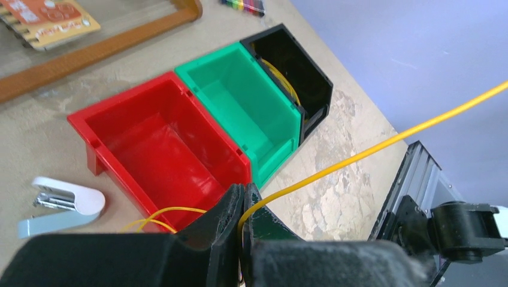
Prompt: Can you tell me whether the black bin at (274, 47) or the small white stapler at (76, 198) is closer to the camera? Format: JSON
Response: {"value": "small white stapler"}

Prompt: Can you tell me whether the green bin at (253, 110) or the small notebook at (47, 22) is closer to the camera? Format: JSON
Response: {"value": "small notebook"}

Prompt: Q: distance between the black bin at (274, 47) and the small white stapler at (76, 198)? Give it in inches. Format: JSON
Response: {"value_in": 14.7}

